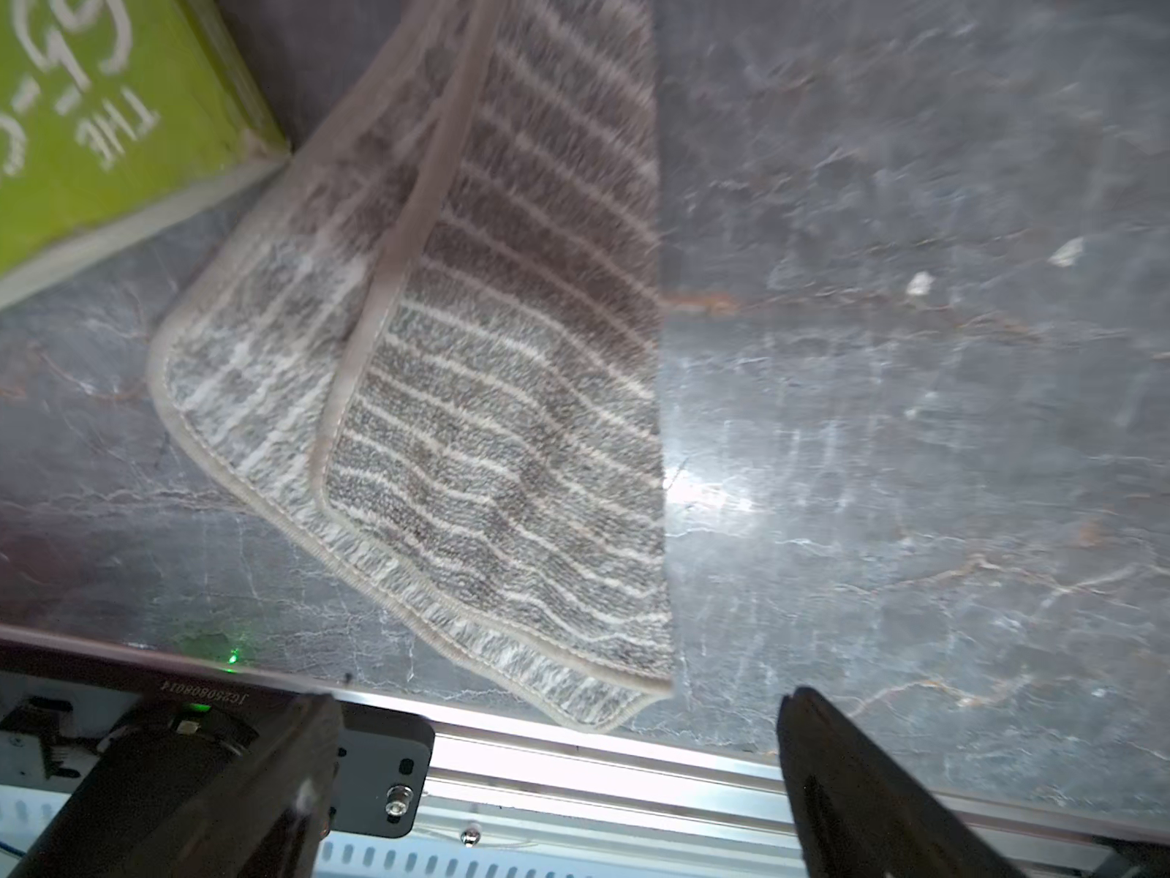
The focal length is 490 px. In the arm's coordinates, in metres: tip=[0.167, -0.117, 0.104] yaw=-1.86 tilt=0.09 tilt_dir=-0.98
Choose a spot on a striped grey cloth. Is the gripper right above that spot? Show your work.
Striped grey cloth: at (406, 352)
Where the gripper would land: (544, 475)
Offset right in the picture ≈ -0.045 m
Offset up in the picture ≈ 0.043 m
Picture right, in the arm's axes = (cos(yaw), sin(yaw)) = (cos(-1.86), sin(-1.86)) = (-0.285, -0.958)
Picture up, in the arm's axes = (-sin(yaw), cos(yaw)) = (0.958, -0.285)
Move = offset right · picture right + offset up · picture up = -0.045 · (-0.285, -0.958) + 0.043 · (0.958, -0.285) = (0.054, 0.031) m
Goal = tip + move = (0.167, -0.117) + (0.054, 0.031) = (0.221, -0.086) m
Length of the move = √(0.054² + 0.031²) = 0.062 m
Lined up (within 0.02 m)? 0.062 ≥ 0.02, so no
